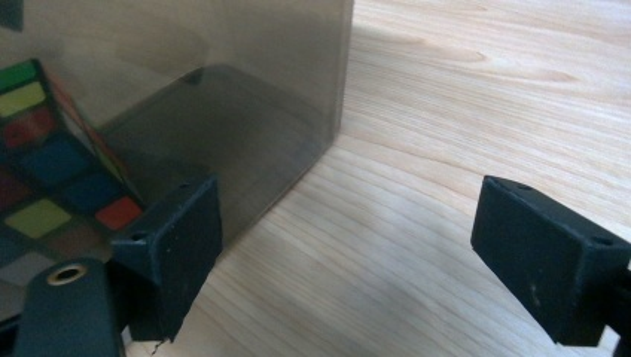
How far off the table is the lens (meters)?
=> 0.127 m.
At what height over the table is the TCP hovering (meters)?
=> 0.033 m.
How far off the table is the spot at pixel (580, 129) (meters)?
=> 0.000 m.
